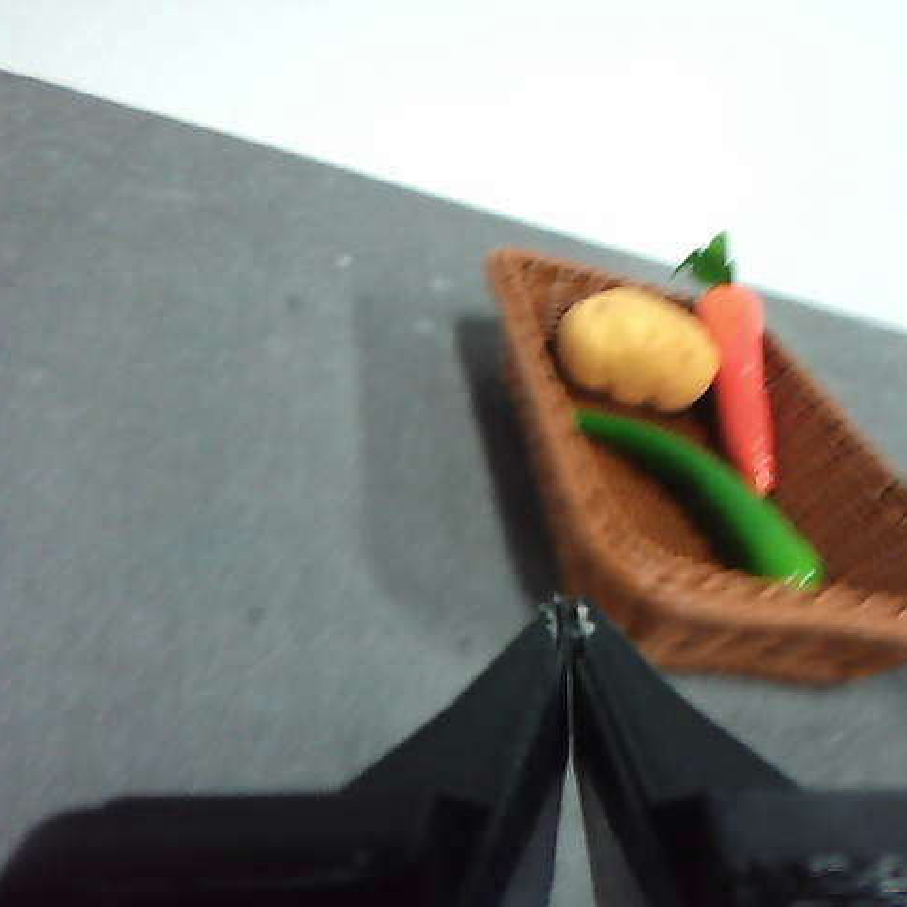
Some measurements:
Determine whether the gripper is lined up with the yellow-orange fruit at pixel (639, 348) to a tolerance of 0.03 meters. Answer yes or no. No
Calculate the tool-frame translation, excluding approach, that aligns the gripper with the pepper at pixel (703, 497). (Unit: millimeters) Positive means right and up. [63, -87]
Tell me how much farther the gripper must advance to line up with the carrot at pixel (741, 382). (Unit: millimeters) 349
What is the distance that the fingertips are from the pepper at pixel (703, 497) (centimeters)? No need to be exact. 27
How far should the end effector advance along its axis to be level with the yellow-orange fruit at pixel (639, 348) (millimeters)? 331
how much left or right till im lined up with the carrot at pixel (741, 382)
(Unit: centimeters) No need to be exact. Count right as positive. 10
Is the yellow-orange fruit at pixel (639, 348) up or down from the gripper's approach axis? down
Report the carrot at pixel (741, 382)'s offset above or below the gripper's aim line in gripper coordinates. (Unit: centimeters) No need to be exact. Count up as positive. -6
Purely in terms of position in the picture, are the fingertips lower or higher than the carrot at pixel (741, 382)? Lower
